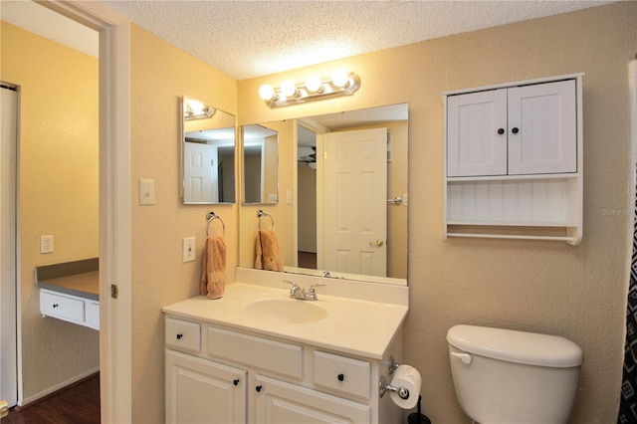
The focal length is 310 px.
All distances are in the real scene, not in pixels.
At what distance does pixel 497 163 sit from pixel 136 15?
5.64 feet

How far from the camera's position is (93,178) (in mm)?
2287

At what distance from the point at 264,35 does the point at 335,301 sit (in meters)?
1.41

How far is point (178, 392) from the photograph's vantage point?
153 cm

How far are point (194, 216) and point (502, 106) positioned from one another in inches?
63.6

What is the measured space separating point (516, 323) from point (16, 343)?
2.85 meters

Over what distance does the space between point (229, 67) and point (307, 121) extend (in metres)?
0.57

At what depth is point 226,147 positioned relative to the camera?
1.96 metres

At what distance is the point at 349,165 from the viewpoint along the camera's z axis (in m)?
1.75

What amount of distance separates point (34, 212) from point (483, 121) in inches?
103

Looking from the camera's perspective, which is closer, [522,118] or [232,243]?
[522,118]

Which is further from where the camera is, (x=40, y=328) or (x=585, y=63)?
(x=40, y=328)

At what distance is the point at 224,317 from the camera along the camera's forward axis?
1.43m

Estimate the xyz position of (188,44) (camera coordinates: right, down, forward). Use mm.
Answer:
(-673, -868, 1611)

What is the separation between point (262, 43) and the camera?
1.60 metres

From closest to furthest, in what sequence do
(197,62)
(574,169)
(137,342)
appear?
1. (574,169)
2. (137,342)
3. (197,62)

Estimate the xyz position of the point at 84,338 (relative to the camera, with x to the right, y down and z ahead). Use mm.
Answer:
(-1712, 927, 2273)

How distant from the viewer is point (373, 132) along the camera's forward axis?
1682mm

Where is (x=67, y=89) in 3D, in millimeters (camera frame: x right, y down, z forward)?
(-1685, -824, 2086)

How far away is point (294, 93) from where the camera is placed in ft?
6.02

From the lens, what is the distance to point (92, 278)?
6.97 ft

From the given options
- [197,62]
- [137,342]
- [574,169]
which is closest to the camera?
[574,169]
